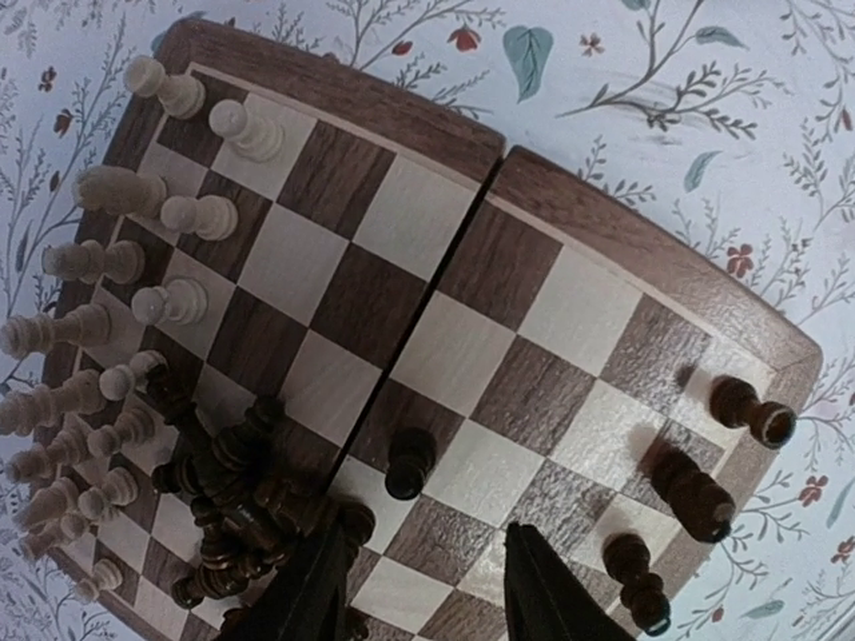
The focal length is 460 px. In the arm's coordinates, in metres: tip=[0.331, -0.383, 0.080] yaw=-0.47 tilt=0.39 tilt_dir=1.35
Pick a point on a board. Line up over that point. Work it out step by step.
Board: at (517, 319)
Going straight down, the gripper lands at: (440, 464)
Error right in the image ≈ 0.022 m
Error up in the image ≈ 0.047 m
Image right, in the arm's axes = (cos(yaw), sin(yaw)) = (cos(-0.47), sin(-0.47)) = (0.892, -0.453)
Image up, in the arm's axes = (-sin(yaw), cos(yaw)) = (0.453, 0.892)
Move = error right · image right + error up · image up = 0.022 · (0.892, -0.453) + 0.047 · (0.453, 0.892) = (0.041, 0.032) m
Target = tip + move = (0.331, -0.383) + (0.041, 0.032) = (0.372, -0.351) m
Length of the move = √(0.041² + 0.032²) = 0.052 m
Already lined up (within 0.02 m)? 0.052 ≥ 0.02, so no
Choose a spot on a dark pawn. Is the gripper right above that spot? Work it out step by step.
Dark pawn: at (624, 554)
Going straight down, the gripper lands at: (440, 464)
Error right in the image ≈ 0.064 m
Error up in the image ≈ -0.034 m
Image right, in the arm's axes = (cos(yaw), sin(yaw)) = (cos(-0.47), sin(-0.47)) = (0.892, -0.453)
Image up, in the arm's axes = (-sin(yaw), cos(yaw)) = (0.453, 0.892)
Move = error right · image right + error up · image up = 0.064 · (0.892, -0.453) + (-0.034) · (0.453, 0.892) = (0.042, -0.059) m
Target = tip + move = (0.331, -0.383) + (0.042, -0.059) = (0.373, -0.442) m
Length of the move = √(0.042² + (-0.059)²) = 0.072 m
Lined up (within 0.02 m)? 0.072 ≥ 0.02, so no
